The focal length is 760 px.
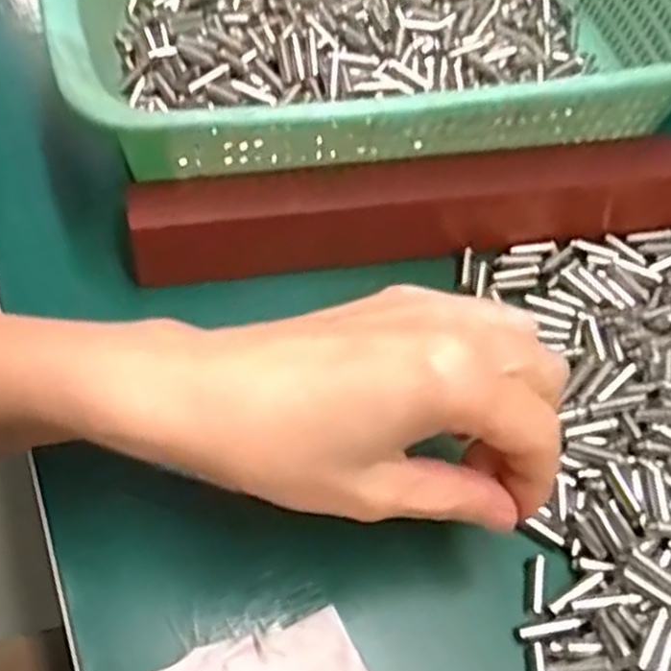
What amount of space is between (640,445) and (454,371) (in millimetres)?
121

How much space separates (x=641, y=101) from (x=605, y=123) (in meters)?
0.016

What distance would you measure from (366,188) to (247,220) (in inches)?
2.01

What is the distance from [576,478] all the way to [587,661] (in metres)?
0.066

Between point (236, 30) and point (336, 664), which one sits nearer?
point (336, 664)

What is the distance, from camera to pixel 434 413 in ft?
0.652

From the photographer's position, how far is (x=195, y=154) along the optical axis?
12.18 inches

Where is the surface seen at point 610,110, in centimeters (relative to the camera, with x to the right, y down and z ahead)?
(11.2, -9.2, 33.6)

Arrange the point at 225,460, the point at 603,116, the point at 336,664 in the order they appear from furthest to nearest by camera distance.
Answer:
the point at 603,116
the point at 336,664
the point at 225,460

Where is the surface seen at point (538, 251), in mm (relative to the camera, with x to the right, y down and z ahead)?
(88, -37, 353)

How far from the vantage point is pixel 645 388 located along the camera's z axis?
0.301 metres

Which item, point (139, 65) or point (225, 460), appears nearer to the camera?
point (225, 460)

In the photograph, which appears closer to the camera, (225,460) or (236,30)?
(225,460)

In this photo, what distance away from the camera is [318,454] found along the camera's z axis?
20.1 cm

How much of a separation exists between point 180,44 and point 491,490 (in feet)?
0.831

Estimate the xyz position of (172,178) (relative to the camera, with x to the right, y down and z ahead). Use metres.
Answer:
(-0.068, -0.065, 0.312)

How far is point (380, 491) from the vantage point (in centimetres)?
21.0

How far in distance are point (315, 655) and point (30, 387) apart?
12.4 cm

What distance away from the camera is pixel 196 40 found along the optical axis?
355 millimetres

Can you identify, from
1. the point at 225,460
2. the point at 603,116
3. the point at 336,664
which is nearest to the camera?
the point at 225,460

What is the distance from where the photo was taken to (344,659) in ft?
0.791

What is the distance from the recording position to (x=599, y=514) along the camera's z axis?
26.6 centimetres

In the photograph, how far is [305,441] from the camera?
0.657 ft
